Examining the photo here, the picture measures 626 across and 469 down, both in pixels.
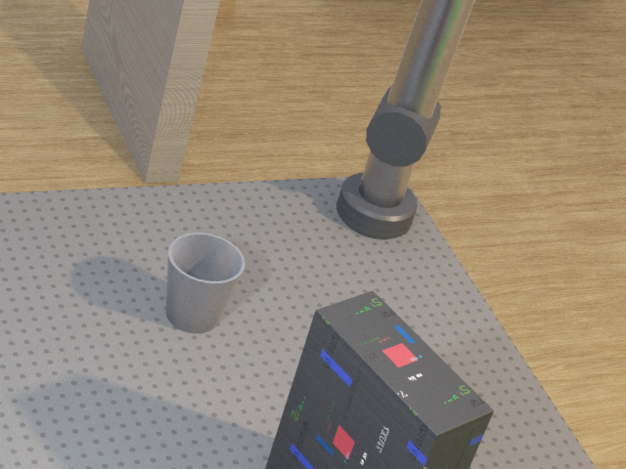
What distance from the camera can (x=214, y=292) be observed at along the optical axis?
62.14 inches

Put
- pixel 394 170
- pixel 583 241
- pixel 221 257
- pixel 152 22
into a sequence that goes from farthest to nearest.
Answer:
1. pixel 583 241
2. pixel 152 22
3. pixel 394 170
4. pixel 221 257

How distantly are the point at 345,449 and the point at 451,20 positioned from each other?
1.728 feet

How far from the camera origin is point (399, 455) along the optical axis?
1317 millimetres

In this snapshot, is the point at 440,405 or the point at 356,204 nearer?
the point at 440,405

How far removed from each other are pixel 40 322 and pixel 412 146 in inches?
18.34

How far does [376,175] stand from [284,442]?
450mm

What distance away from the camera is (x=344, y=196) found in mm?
1825

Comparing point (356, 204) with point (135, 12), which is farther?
point (135, 12)

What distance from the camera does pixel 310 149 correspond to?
3389 millimetres

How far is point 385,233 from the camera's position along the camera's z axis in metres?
1.82

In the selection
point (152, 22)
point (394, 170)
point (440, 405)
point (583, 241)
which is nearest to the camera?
point (440, 405)

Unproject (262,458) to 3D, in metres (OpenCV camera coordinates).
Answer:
(-0.049, 0.219, 1.505)

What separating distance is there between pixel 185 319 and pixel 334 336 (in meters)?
0.30

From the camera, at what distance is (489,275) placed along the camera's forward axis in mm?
3184

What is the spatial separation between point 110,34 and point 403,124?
1.67 m

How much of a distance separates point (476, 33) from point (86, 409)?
2654 mm

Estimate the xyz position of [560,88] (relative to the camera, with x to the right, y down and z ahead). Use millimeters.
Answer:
(620, -365, 3863)

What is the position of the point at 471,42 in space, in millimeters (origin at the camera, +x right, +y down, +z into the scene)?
(405, -490, 3939)

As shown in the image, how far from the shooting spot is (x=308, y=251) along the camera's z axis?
5.837ft

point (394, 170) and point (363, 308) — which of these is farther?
point (394, 170)

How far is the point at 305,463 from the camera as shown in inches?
56.27

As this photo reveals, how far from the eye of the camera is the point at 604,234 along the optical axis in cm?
340.2
